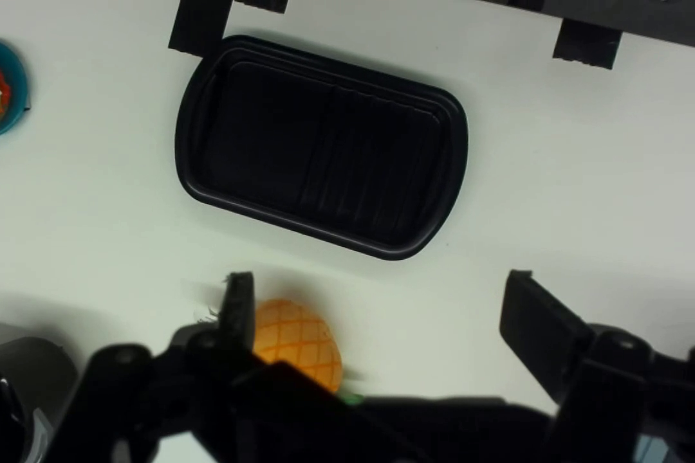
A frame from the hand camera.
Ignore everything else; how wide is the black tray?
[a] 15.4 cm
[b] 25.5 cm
[a]
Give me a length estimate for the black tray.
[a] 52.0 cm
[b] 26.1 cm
[b]
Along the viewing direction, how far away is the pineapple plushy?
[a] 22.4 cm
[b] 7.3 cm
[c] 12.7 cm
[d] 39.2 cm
[d]
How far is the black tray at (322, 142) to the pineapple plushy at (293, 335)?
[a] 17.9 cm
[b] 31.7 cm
[a]
